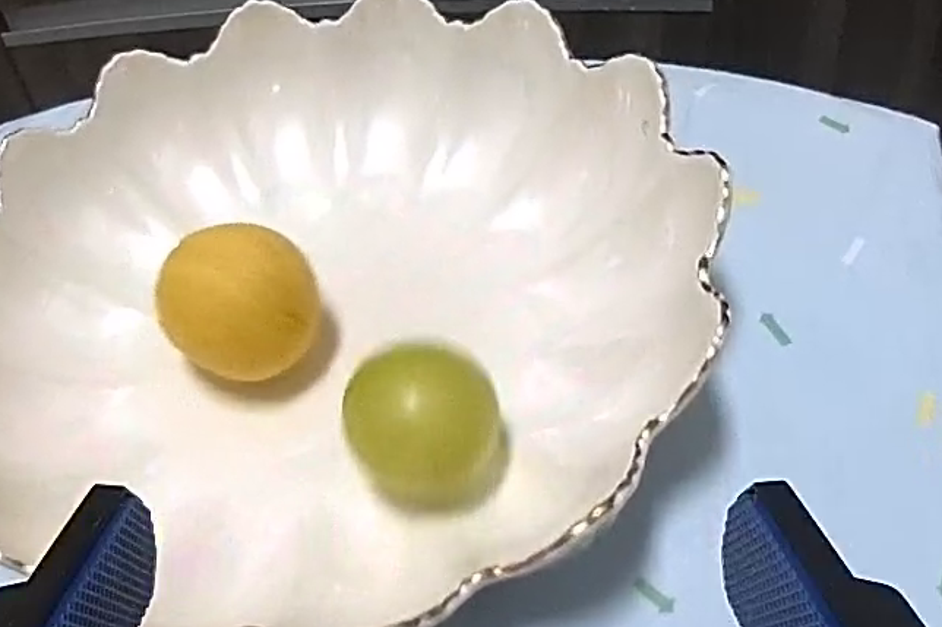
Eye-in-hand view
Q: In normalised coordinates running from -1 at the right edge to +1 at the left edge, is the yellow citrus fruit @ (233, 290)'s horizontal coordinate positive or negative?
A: positive
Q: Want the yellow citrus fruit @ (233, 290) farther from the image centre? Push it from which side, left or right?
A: right
